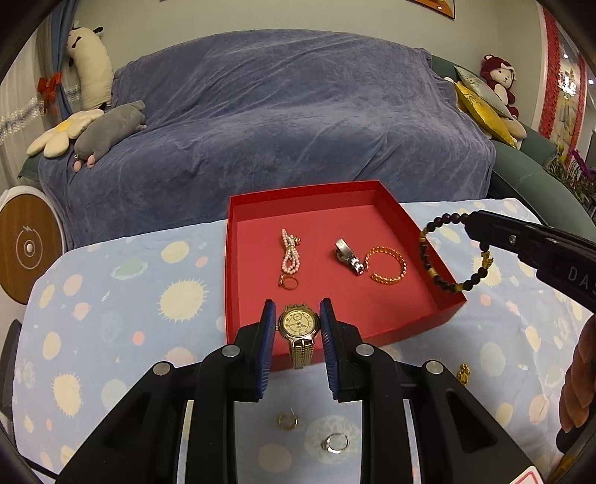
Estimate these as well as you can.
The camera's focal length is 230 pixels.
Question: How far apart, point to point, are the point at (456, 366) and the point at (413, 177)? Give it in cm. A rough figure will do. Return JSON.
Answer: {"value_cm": 80}

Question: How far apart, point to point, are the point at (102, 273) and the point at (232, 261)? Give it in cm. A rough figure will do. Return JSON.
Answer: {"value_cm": 25}

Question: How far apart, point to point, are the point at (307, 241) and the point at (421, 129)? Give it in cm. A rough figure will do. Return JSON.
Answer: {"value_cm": 83}

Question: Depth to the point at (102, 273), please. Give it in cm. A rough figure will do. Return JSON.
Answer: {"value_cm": 28}

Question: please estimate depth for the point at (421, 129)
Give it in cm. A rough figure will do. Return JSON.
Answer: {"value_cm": 78}

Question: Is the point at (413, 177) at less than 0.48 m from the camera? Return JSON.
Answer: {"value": false}

